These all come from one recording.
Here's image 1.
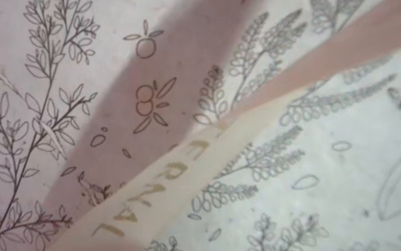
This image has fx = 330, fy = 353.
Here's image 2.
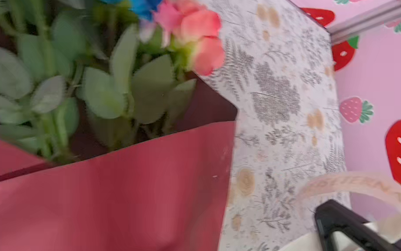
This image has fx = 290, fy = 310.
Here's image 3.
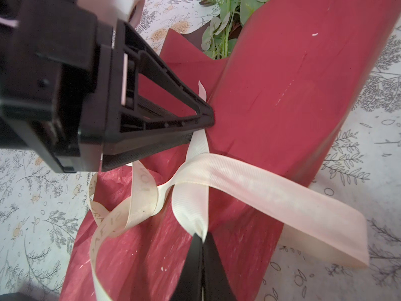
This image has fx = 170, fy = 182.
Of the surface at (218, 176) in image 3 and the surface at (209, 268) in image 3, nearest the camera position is the surface at (209, 268) in image 3.
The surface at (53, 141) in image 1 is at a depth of 9.8 cm.
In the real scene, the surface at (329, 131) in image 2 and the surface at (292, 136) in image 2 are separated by 16.8 cm, point to point.
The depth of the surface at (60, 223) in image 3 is 23.0 cm.
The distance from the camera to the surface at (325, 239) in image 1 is 11.5 cm.
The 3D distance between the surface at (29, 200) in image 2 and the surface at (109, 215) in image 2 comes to 5.3 cm.
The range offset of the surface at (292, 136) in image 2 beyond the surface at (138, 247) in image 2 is 28.0 cm.
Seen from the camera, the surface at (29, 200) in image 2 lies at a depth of 23.0 cm.
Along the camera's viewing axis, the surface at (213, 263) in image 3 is 7.1 cm out.
